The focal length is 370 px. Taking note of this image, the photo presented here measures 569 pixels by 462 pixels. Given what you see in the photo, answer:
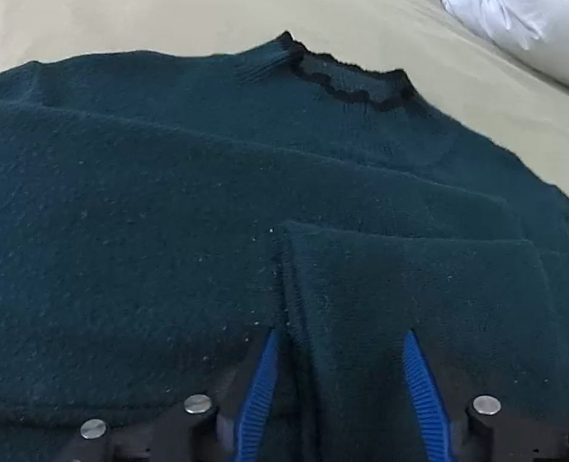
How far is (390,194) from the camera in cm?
18.2

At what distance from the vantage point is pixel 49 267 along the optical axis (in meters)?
0.114

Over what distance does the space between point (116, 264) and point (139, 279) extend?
0.035ft

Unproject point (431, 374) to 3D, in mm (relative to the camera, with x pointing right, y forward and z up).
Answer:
(39, 87, -39)

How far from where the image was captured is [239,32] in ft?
0.738

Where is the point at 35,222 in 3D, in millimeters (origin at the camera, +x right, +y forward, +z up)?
(-99, 119, 4)

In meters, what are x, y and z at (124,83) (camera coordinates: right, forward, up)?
(-0.086, 0.167, 0.076)

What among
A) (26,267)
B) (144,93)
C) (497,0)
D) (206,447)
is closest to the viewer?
(206,447)

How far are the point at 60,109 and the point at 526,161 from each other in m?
0.338

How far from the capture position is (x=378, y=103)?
21.9 centimetres

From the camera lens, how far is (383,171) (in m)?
0.189

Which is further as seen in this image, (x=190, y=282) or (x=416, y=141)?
(x=416, y=141)

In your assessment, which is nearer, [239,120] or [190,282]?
[190,282]

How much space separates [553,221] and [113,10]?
361 millimetres

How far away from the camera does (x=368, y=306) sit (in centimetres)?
14.2

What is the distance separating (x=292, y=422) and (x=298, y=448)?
0.011 meters

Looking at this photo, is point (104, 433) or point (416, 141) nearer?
point (104, 433)

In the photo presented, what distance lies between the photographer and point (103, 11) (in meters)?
0.202

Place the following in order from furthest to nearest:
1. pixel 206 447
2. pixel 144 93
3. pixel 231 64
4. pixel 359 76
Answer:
pixel 359 76, pixel 231 64, pixel 144 93, pixel 206 447

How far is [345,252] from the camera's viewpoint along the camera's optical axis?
0.148 m

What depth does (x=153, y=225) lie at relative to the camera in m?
0.136

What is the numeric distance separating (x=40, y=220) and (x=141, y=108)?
73 mm

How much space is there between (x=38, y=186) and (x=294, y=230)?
0.111 metres
